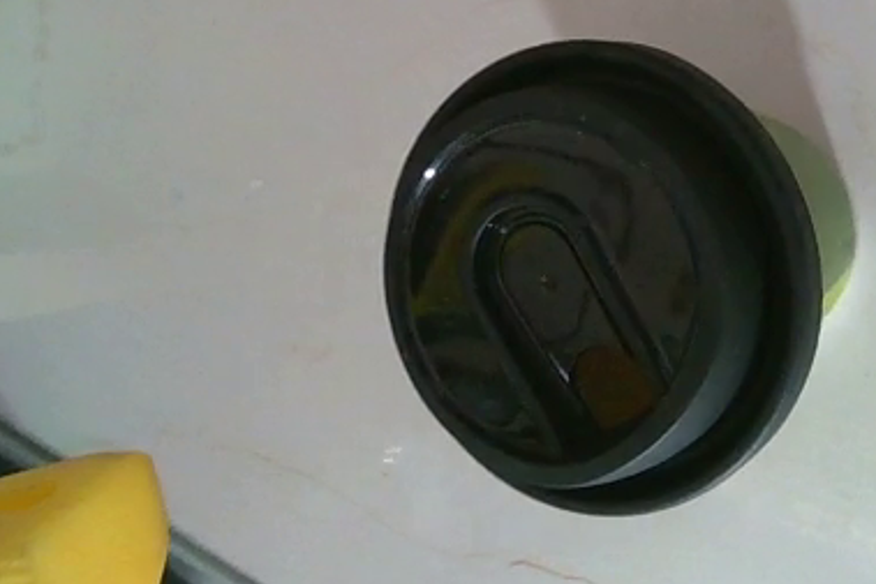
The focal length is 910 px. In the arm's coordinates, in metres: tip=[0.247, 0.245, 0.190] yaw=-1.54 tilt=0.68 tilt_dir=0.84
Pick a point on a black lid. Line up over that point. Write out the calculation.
Black lid: at (599, 305)
Where the gripper would land: (740, 379)
Error right in the picture ≈ -0.024 m
Error up in the picture ≈ 0.010 m
Picture right, in the arm's axes = (cos(yaw), sin(yaw)) = (cos(-1.54), sin(-1.54)) = (0.031, -1.000)
Picture up, in the arm's axes = (-sin(yaw), cos(yaw)) = (1.000, 0.031)
Move = error right * picture right + error up * picture up = -0.024 * (0.031, -1.000) + 0.010 * (1.000, 0.031) = (0.009, 0.024) m
New position = tip + move = (0.247, 0.245) + (0.009, 0.024) = (0.256, 0.269) m
Distance to move = sqrt(0.009^2 + 0.024^2) = 0.026 m
Lined up to begin with (within 0.02 m)? 0.026 >= 0.02, so no
